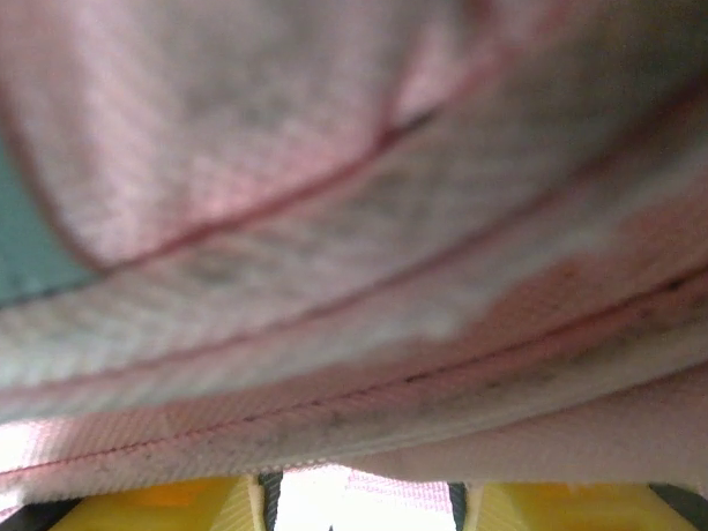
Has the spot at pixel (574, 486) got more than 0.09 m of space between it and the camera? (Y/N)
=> N.
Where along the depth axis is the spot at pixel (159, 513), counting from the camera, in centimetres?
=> 5.8
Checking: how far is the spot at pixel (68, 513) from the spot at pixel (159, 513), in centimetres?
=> 1.3
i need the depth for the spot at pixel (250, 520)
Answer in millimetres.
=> 75
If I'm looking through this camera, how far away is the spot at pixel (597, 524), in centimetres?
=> 5.6
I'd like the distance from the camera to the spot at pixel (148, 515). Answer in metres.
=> 0.058
